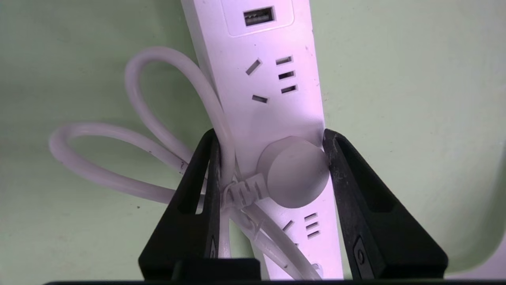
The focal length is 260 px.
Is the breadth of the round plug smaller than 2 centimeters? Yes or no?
No
